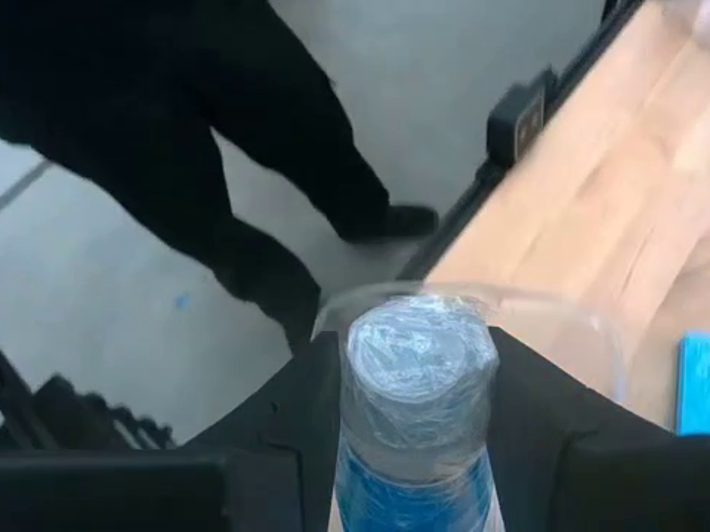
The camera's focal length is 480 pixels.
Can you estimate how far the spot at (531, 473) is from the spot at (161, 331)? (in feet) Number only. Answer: 5.0
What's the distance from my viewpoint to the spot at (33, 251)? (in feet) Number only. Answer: 5.7
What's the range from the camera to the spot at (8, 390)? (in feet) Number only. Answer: 1.3
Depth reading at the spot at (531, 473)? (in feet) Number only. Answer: 0.2
